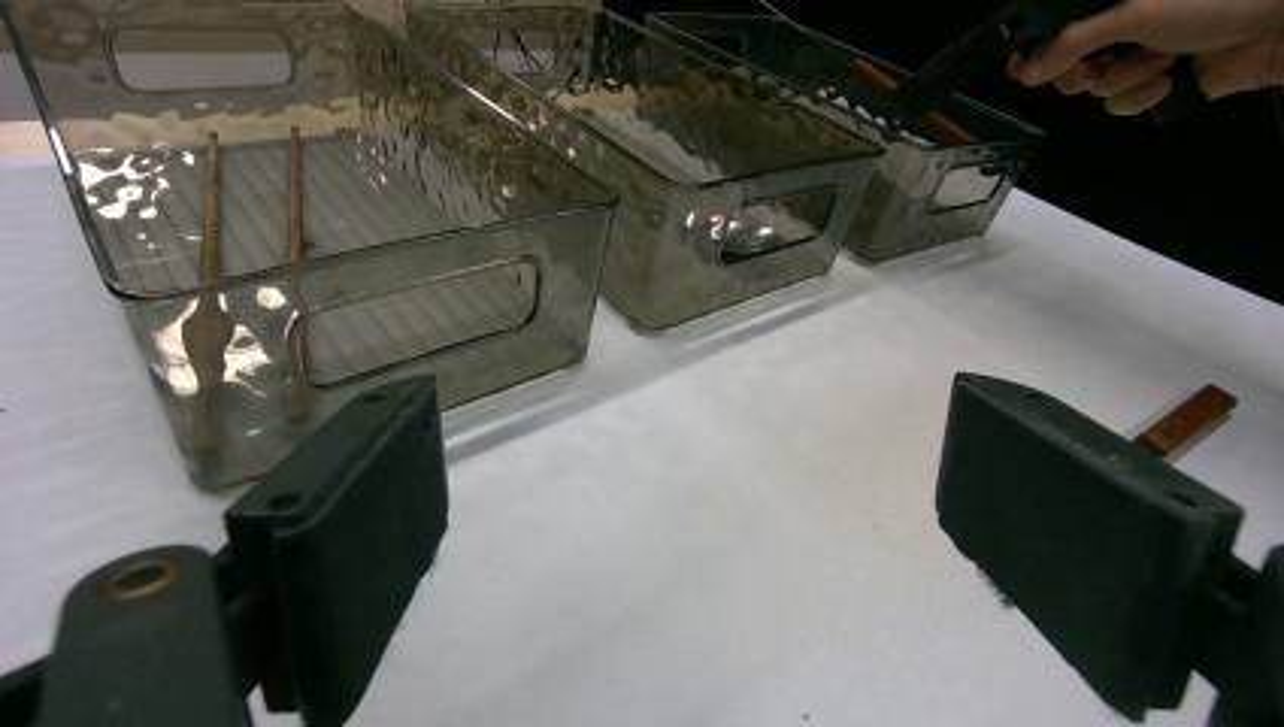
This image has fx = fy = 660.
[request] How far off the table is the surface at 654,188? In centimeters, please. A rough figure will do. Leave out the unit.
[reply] 7
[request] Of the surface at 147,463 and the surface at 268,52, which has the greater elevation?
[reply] surface at 268,52
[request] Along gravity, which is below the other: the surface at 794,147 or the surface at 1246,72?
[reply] surface at 794,147
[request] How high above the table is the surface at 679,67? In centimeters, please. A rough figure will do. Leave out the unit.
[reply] 6
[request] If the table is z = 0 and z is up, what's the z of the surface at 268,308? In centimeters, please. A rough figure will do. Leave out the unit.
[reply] 7
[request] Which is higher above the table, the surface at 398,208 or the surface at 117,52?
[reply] surface at 117,52
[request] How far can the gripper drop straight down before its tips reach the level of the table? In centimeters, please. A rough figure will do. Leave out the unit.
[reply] 11
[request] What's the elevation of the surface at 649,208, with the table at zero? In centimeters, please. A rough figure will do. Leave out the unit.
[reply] 6
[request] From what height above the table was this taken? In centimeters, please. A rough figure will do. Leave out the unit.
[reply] 18
